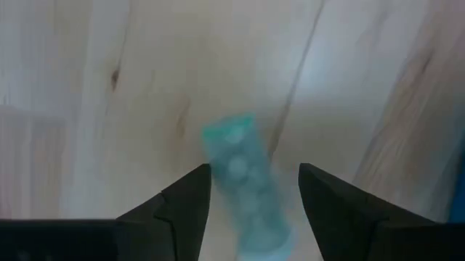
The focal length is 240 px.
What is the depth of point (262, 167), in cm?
11.3
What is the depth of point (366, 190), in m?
0.12
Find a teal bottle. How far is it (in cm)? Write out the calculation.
Position in the image: (243, 183)
Edges: (225, 197), (274, 183)
Span in the image = sqrt((274 - 225)^2 + (197 - 183)^2) = 51 px
Physical span: about 2.5 cm
Distance from the camera = focal length * physical span / span in the image = 240 * 2.5 / 51 = 11.8 cm
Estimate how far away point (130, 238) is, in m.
0.04
